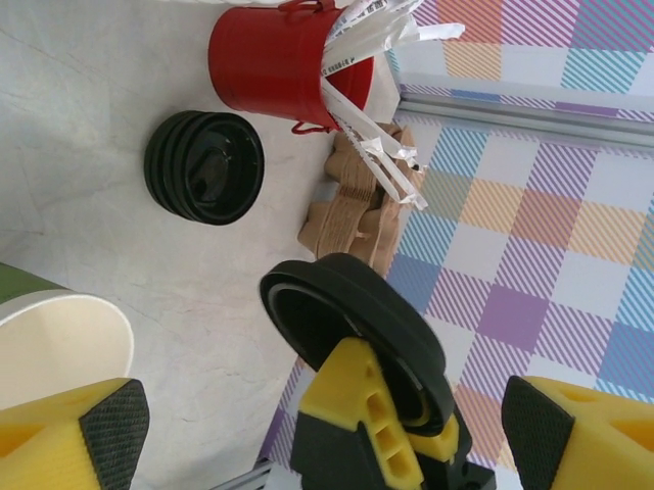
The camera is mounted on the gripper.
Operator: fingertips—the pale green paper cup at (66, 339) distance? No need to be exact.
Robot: Distance is 21 centimeters.
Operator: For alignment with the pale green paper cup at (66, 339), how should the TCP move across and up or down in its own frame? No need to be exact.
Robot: It's 15 centimeters to the left and 8 centimeters down in the gripper's frame.
